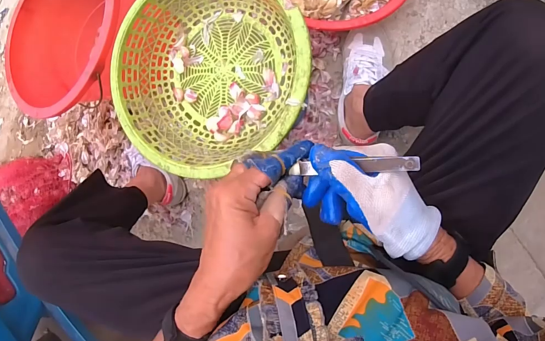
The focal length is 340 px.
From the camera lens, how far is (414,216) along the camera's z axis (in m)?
0.277

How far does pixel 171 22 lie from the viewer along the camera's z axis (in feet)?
1.889

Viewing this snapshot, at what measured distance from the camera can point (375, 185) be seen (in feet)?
0.912

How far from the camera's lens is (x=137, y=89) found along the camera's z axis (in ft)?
1.902

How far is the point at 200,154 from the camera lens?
561mm

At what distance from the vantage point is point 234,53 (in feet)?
1.881

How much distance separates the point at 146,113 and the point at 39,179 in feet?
2.203

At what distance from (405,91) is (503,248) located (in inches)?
19.69

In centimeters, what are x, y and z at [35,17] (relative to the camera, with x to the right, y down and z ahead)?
(-59.1, -41.3, 65.5)

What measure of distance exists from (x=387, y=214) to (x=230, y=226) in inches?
5.32

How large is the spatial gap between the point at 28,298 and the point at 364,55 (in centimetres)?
88.6

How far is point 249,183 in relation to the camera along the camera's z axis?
297mm

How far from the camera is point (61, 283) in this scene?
41.6 centimetres

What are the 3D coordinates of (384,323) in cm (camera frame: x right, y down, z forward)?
(8.8, 11.6, 23.7)

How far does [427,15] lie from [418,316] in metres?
0.696

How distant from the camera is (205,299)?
299 mm

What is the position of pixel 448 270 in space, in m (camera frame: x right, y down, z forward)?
(0.166, 0.088, 0.279)
